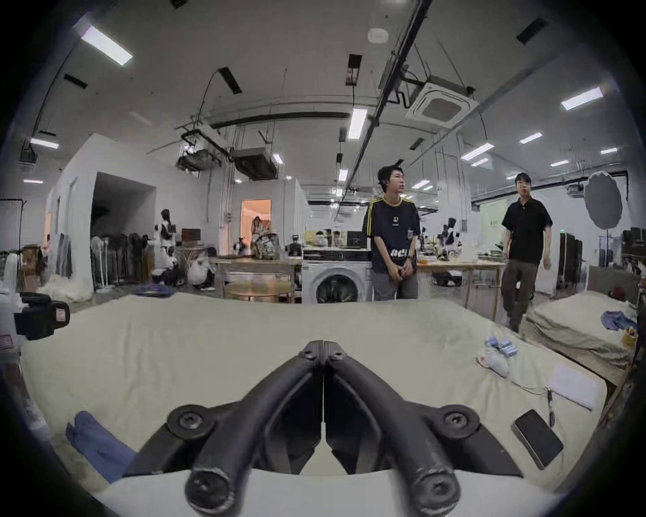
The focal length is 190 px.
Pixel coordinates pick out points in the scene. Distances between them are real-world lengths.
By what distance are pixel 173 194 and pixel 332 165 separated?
6626mm

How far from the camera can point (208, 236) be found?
218.86 inches

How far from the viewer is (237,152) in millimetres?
4668

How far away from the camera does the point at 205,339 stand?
1.803 feet

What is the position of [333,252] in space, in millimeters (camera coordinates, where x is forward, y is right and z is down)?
(1515, 85, -48)

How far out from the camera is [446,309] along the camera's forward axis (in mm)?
864

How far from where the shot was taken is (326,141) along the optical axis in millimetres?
6976

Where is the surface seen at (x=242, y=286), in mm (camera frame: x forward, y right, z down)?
(1877, -845, 292)

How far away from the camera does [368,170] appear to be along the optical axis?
8.39 metres

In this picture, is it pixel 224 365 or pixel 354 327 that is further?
pixel 354 327

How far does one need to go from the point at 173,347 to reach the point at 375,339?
2.266 feet

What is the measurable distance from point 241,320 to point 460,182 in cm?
757.2

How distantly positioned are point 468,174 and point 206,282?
8554mm

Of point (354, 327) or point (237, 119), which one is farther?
point (237, 119)

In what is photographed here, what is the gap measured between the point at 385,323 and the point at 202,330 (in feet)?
2.40

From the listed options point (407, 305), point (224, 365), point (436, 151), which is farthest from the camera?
point (436, 151)

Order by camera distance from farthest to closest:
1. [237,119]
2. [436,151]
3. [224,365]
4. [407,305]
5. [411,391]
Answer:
[436,151] → [237,119] → [407,305] → [224,365] → [411,391]

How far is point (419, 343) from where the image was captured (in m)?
0.57

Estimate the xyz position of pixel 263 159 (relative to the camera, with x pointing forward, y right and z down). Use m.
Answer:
(4.903, -1.705, -2.874)

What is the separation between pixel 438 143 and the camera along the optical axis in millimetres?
4710

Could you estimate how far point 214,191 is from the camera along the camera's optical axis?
5.50m

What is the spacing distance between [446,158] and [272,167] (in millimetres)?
6135

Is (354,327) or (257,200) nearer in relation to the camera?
(354,327)
